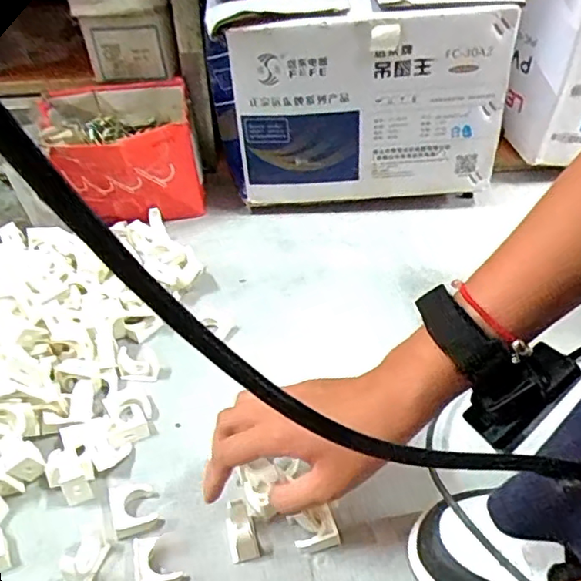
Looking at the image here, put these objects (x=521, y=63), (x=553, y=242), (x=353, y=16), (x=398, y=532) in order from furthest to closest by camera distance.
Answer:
(x=521, y=63) > (x=353, y=16) > (x=398, y=532) > (x=553, y=242)

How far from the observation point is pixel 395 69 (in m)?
0.604

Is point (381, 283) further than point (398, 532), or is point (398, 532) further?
point (381, 283)

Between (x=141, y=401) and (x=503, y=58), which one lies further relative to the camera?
(x=503, y=58)

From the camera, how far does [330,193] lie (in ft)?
2.305

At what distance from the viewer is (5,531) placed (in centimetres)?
42.2

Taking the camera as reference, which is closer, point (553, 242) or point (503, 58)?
point (553, 242)

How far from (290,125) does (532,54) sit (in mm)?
304

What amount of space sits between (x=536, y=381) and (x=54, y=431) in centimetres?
36.8

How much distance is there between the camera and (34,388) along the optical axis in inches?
18.33

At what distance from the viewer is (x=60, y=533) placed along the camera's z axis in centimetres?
42.1

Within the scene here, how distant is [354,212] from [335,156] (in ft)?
0.268

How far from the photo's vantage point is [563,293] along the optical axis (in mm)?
320

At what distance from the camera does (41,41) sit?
0.756m

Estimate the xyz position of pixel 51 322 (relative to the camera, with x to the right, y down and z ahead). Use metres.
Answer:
(-0.208, 0.028, 0.514)

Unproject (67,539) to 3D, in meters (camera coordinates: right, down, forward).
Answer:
(-0.158, 0.176, 0.418)

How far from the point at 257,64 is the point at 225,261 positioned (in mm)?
209

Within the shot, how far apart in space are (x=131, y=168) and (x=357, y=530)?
0.436 m

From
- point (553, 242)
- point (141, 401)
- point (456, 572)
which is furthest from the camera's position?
point (141, 401)

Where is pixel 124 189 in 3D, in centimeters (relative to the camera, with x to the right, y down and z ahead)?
(-18.4, -11.2, 65.6)

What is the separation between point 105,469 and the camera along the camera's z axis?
0.450 meters

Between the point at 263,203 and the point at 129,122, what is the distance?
198 mm

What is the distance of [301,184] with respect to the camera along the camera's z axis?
694 mm
